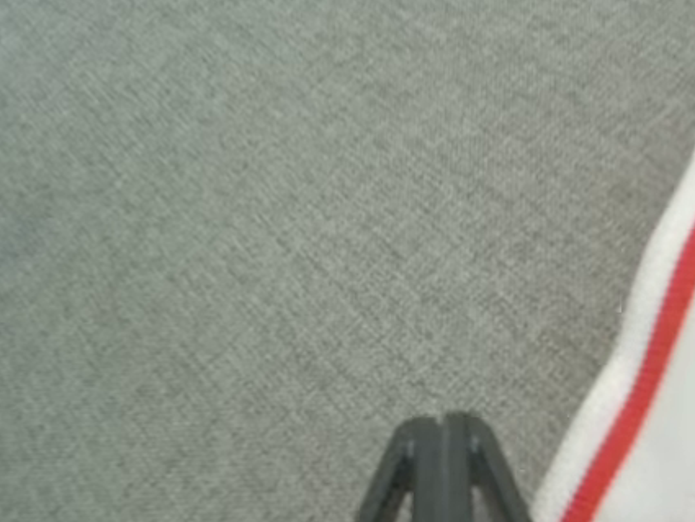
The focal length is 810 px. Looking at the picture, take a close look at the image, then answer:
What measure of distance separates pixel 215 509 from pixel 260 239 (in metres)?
0.051

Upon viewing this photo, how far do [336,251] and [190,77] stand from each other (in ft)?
0.202

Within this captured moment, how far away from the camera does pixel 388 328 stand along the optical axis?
130 millimetres

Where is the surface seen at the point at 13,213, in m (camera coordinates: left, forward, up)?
(0.070, 0.178, 0.009)

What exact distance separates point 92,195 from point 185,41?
0.042 meters

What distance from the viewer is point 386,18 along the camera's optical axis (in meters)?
0.173

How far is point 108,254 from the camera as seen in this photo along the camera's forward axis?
162 millimetres

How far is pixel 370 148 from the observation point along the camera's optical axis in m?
0.154

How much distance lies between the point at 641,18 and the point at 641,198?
0.137 feet

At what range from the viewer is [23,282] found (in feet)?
0.546

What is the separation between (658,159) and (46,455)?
0.381ft

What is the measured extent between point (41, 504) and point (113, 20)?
117 mm

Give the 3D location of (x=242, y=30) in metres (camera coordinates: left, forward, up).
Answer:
(0.022, 0.184, 0.049)

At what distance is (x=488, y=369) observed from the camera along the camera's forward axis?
4.69 inches

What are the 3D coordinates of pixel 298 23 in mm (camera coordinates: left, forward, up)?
(10, 179, 49)

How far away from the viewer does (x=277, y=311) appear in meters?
0.140

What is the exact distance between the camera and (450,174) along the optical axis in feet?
0.473

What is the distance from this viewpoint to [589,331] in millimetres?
117
